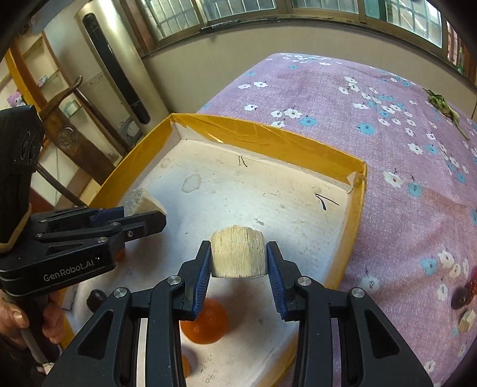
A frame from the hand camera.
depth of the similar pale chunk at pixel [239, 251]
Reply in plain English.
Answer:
9.7 centimetres from the camera.
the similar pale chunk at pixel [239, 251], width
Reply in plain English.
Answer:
It's about 3.2 centimetres across.
